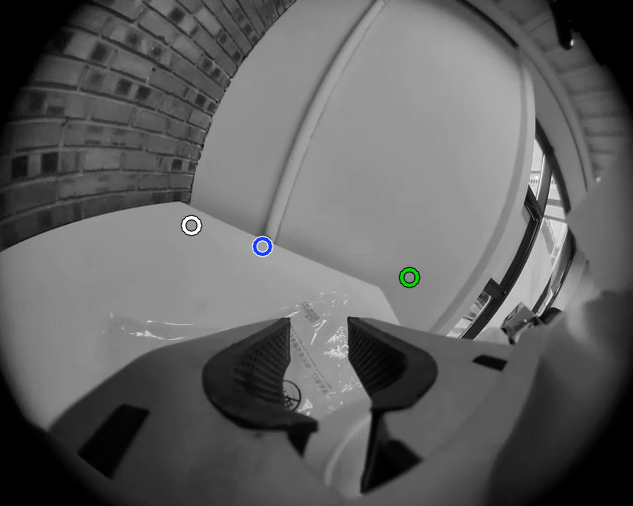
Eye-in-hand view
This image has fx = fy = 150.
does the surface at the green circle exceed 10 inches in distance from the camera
yes
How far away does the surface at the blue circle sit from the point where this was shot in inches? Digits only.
16.8
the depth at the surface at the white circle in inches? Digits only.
13.6
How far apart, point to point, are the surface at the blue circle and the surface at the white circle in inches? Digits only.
8.6
